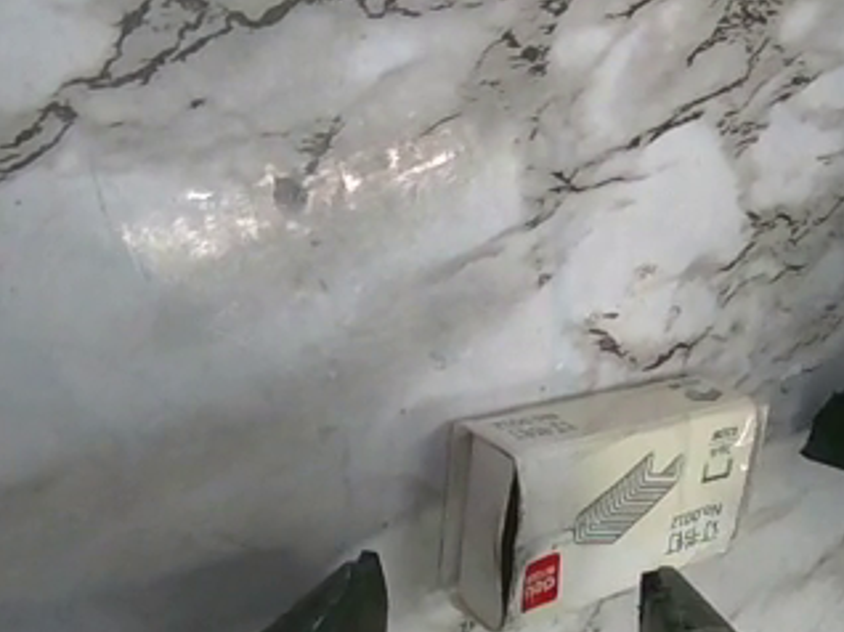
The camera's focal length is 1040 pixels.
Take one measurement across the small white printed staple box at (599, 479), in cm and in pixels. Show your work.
Physical size ≈ 3.4 cm
Edges: (581, 395), (623, 590)
Size in the image = √((623 - 581)² + (590 - 395)²) = 199 px
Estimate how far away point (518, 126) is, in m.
0.146
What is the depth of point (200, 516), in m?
0.136
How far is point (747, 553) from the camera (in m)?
0.232
